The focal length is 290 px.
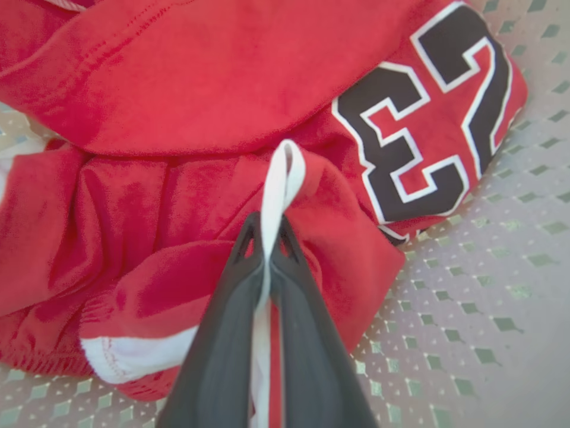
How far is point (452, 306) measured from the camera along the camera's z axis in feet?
0.40

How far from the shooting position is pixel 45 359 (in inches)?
4.22

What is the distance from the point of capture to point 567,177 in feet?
0.36

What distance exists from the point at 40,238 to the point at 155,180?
0.04 meters

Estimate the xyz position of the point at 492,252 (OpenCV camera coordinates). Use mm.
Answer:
(82, 15, 121)

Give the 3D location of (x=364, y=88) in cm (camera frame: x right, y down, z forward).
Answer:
(3.5, -5.5, 12.9)

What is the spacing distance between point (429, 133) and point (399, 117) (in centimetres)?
1.4

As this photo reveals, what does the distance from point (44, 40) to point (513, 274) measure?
18.6 centimetres

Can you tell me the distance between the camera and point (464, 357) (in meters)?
0.10

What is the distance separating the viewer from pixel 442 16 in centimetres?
12.0

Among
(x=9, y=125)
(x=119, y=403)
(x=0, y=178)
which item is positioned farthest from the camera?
(x=119, y=403)

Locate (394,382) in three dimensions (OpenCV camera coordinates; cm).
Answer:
(4.3, 6.6, 11.9)

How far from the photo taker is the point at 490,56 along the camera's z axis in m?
0.12

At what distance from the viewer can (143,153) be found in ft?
0.36

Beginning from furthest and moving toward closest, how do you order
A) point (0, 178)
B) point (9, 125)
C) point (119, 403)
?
point (119, 403) → point (9, 125) → point (0, 178)

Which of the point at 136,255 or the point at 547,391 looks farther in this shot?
the point at 136,255

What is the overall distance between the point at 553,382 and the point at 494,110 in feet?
0.33

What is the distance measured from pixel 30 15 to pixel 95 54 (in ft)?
0.08

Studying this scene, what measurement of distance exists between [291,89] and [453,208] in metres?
0.09

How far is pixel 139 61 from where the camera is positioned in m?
0.11

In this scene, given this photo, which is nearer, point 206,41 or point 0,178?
point 0,178

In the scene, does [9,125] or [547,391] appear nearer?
[547,391]

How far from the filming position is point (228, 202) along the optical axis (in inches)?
4.71
